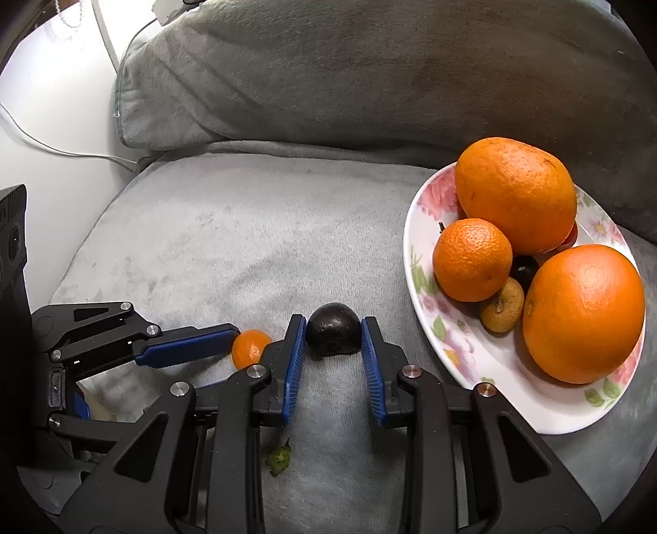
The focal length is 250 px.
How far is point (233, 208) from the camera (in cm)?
20.3
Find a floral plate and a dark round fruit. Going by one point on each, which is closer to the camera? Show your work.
Floral plate: pixel (475, 356), depth ≈ 8.8 cm
Dark round fruit: pixel (334, 325), depth ≈ 11.2 cm
Depths: 8.8 < 11.2
Answer: floral plate
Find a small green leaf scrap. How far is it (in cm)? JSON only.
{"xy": [279, 459], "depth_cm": 8.8}
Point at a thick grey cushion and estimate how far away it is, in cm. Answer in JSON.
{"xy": [222, 234], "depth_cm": 18.7}
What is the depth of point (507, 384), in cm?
7.7
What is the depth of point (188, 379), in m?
0.12
